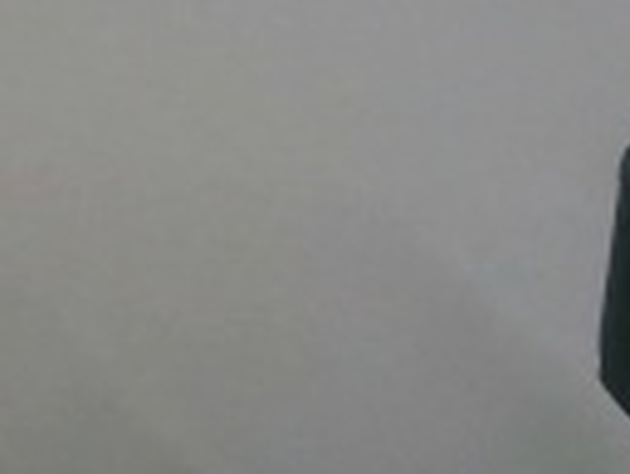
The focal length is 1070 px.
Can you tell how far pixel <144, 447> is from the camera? I'd estimate 14.9cm.
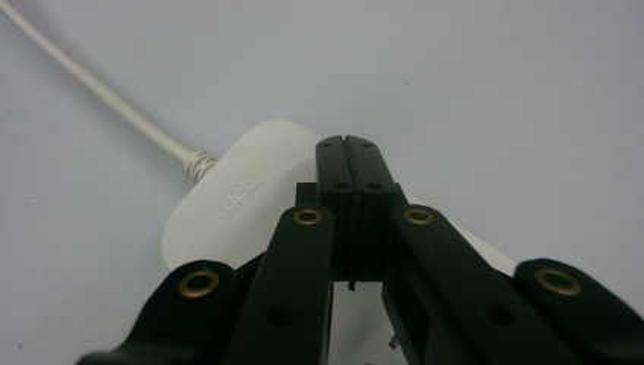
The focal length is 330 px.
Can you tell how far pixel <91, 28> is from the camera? I'd estimate 19.3cm.
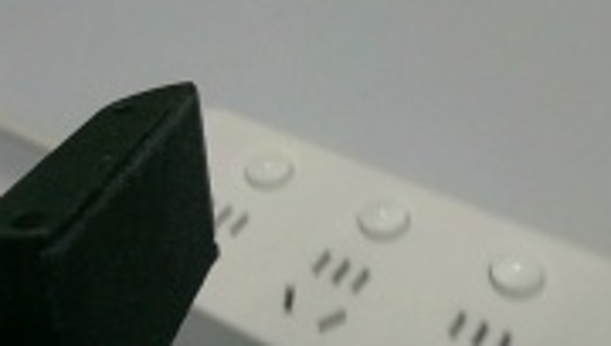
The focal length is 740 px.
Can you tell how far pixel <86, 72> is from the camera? I'd estimate 34.2cm.
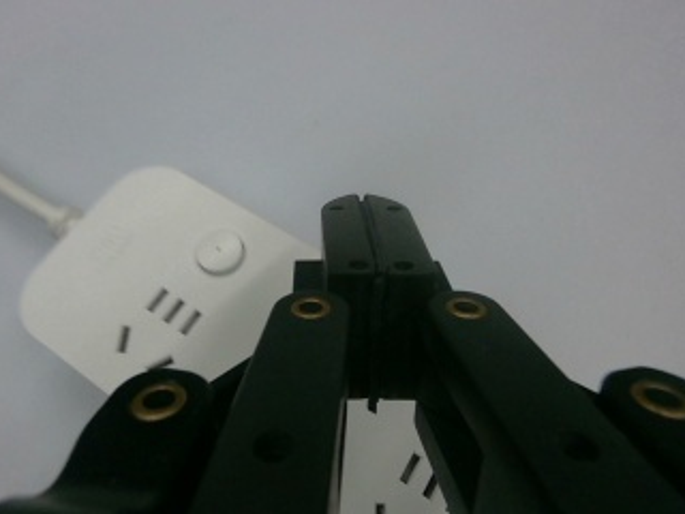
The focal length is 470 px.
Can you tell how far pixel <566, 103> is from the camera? I'd estimate 20.9cm.
